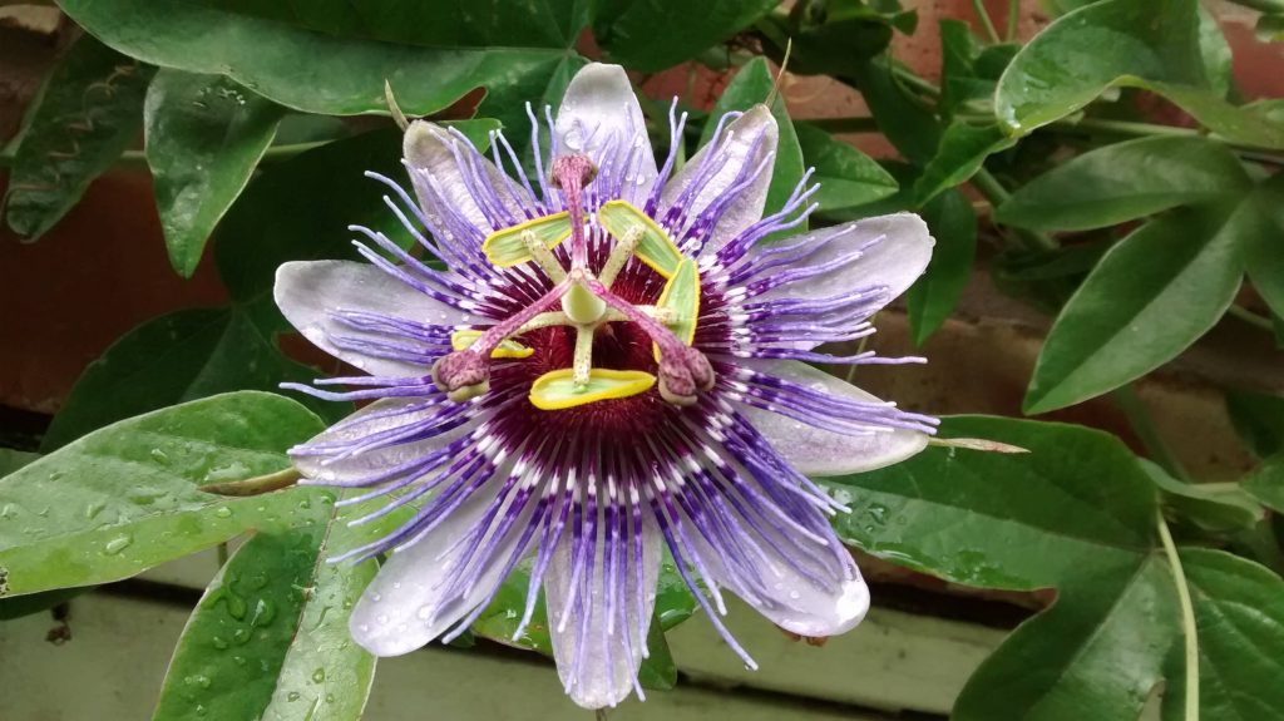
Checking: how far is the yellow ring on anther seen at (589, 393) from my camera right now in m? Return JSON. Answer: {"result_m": 0.151}
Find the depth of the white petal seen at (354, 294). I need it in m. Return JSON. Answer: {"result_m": 0.165}
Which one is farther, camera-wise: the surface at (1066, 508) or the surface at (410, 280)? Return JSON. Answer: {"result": "surface at (1066, 508)"}
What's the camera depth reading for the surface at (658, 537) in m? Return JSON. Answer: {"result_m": 0.163}
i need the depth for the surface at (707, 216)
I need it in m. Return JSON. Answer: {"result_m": 0.170}
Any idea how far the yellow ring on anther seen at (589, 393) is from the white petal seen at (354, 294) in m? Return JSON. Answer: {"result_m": 0.034}
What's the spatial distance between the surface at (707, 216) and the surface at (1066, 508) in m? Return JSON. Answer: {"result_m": 0.067}
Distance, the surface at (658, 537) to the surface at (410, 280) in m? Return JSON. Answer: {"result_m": 0.043}
